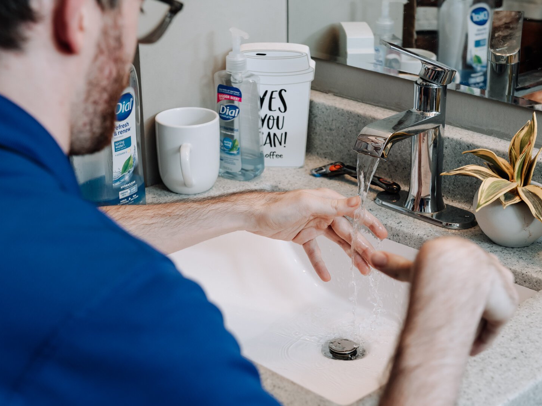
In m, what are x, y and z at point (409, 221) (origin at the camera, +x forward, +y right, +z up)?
(1.04, 0.22, -0.03)

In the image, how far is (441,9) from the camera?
1.08m

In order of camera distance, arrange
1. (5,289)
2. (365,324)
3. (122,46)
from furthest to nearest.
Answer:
1. (365,324)
2. (122,46)
3. (5,289)

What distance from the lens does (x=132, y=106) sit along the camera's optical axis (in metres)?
1.00

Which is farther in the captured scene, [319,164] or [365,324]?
[319,164]

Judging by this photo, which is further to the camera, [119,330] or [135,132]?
[135,132]

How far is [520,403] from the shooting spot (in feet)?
2.11

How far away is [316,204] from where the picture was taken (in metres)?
0.87

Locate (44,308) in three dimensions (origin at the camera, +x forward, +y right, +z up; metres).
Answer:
(0.34, -0.12, -0.05)

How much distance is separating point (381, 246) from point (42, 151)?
2.40 feet

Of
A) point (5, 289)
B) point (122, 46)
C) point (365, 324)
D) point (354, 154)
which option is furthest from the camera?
point (354, 154)

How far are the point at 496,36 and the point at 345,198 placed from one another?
0.39 metres

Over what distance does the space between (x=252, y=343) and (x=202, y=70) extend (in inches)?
19.4

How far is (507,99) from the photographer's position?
40.8 inches

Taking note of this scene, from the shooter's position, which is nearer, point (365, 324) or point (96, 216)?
point (96, 216)

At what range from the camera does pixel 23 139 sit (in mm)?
387

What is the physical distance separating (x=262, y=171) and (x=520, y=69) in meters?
0.47

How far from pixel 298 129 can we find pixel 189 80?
8.5 inches

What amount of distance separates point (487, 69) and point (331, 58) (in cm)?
32

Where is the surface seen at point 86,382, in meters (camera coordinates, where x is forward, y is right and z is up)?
(0.35, -0.10, -0.10)

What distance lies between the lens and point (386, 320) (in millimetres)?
998

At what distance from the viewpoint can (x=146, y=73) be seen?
107cm

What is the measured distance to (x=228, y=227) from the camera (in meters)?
0.89
